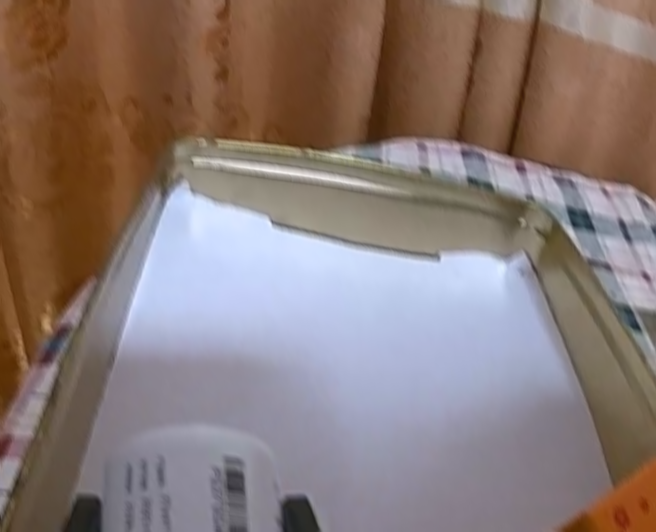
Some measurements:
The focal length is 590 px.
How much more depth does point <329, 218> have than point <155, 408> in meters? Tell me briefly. Close to 0.11 m.
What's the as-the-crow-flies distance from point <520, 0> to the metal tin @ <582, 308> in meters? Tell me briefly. Somewhere around 0.31 m.
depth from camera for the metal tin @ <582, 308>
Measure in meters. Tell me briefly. Roughly 0.25 m.
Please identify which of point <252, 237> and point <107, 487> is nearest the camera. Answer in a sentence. Point <107, 487> is the nearer one.
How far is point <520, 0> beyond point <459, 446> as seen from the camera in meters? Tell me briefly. Estimated 0.24 m.
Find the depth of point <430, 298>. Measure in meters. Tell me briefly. Around 0.28 m.
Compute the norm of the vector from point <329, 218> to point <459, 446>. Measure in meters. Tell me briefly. Somewhere around 0.14 m.
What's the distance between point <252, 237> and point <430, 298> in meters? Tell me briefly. approx 0.09 m
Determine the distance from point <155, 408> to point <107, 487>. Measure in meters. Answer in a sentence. The distance is about 0.09 m.
